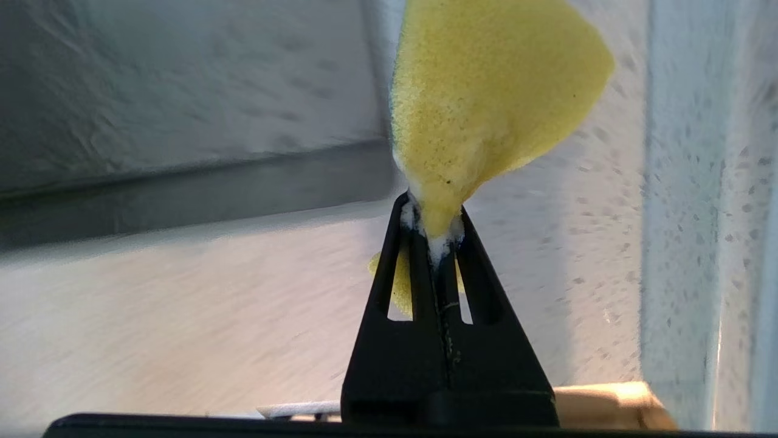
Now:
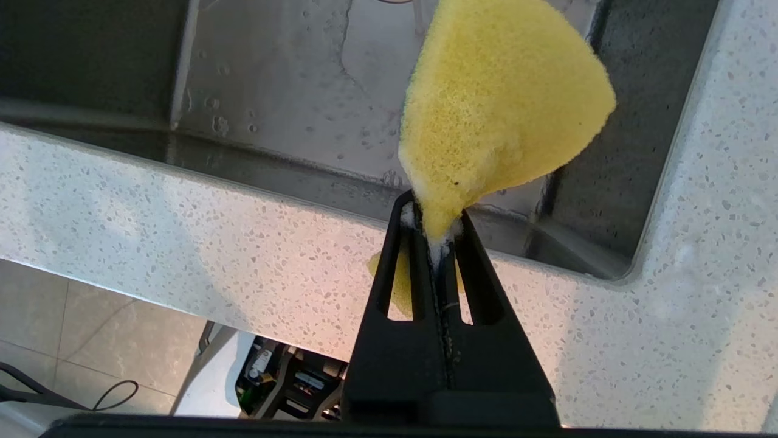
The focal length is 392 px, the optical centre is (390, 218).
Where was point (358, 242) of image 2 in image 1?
[50, 284]
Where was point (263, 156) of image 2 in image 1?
[70, 191]
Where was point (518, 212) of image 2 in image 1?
[365, 134]
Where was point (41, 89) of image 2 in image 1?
out of view
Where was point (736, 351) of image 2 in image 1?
[570, 231]
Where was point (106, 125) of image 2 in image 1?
out of view
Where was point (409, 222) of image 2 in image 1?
on the gripper
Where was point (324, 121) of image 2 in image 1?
[110, 124]
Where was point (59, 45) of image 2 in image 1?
out of view
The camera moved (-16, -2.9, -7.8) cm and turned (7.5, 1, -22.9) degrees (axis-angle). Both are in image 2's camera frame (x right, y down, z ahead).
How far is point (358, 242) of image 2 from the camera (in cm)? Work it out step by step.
In image 1: (50, 284)
Lens distortion: small
With the camera's turn undone = (50, 284) rotated by (-7.5, -1, 22.9) degrees = (26, 194)
Shift in x = 26 - 358 = -332 px
Pixels from centre = 26 - 390 = -364 px
Depth = (focal length * move right - pixels from centre * move ahead) / shift = (392 * (-16) - (-364) * (-7.8)) / (-332) = (-6272 - 2839.2) / (-332) = -9111.2 / (-332) = 27.4 cm
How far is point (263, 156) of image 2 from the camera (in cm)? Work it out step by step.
In image 1: (70, 191)
Lens distortion: small
With the camera's turn undone = (70, 191) rotated by (-7.5, -1, 22.9) degrees = (91, 118)
Shift in x = 91 - 263 = -172 px
Pixels from centre = 91 - 390 = -299 px
Depth = (focal length * move right - pixels from centre * move ahead) / shift = (392 * (-16) - (-299) * (-7.8)) / (-172) = (-6272 - 2332.2) / (-172) = -8604.2 / (-172) = 50.0 cm
